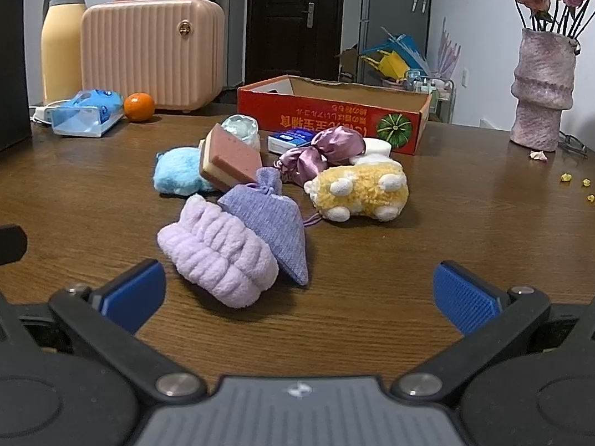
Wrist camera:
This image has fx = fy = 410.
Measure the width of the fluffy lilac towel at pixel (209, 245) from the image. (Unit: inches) 2 inches, roughly.
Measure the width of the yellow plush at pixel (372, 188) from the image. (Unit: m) 0.05 metres wide.
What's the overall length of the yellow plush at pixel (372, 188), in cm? 10 centimetres or so.
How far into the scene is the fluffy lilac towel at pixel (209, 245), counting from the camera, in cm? Around 29 centimetres.
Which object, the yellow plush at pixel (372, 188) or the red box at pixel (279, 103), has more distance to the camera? The farther one is the red box.
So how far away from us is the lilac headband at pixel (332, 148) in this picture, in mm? Maybe 497 millimetres.
